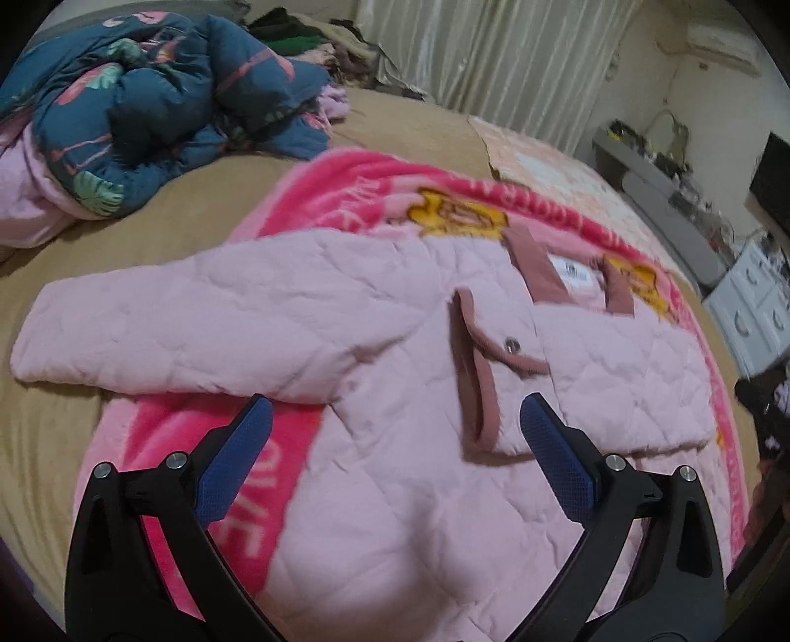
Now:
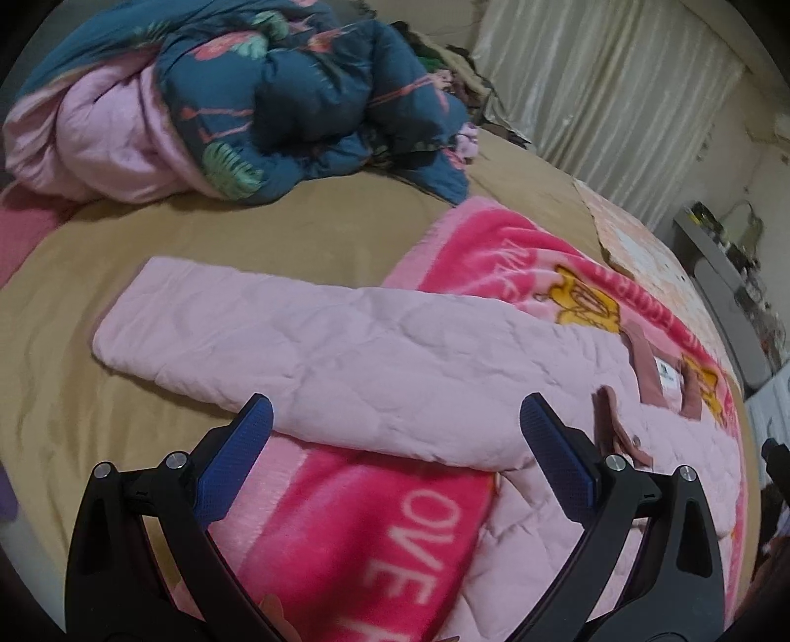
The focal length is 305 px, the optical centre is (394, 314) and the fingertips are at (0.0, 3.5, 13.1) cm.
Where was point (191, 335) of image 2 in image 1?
[63, 335]
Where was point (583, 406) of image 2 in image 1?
[432, 316]
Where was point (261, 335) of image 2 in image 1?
[107, 316]
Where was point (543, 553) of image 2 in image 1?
[378, 498]
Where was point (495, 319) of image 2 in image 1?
[305, 246]
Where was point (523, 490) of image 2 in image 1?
[345, 420]
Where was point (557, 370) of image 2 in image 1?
[391, 283]
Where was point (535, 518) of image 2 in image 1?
[354, 452]
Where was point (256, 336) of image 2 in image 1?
[103, 318]
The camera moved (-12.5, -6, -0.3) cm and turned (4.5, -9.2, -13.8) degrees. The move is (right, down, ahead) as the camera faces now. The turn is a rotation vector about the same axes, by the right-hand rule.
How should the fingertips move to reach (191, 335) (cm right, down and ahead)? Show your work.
Match in image 1: (63, 335)
Lens distortion: too large to triangulate
Depth by eye ~ 22.4 cm
Right of the camera ~ -17.8 cm
Down from the camera ~ 1.9 cm
From the fingertips = (right, down, depth) - fingertips = (-17.8, 1.9, 22.4) - (0.0, 3.5, 13.1) = (-17.8, -1.6, 9.3) cm
Between the fingers? no
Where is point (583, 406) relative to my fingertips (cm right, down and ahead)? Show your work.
Match in image 1: (432, 316)
Lens distortion: too large to triangulate
Depth by eye ~ 26.0 cm
Right of the camera ~ 19.6 cm
Down from the camera ~ 9.5 cm
From the fingertips = (right, down, depth) - fingertips = (19.6, 9.5, 26.0) - (0.0, 3.5, 13.1) = (19.6, 6.0, 12.9) cm
Between the fingers? no
